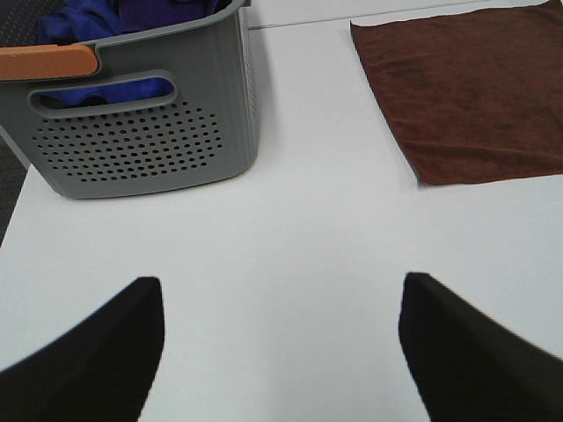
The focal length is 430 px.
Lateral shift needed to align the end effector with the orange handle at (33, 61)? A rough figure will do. 18 centimeters left
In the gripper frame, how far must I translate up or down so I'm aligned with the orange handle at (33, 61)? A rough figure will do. 5 centimeters up
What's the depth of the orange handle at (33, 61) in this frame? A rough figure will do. About 32 centimeters
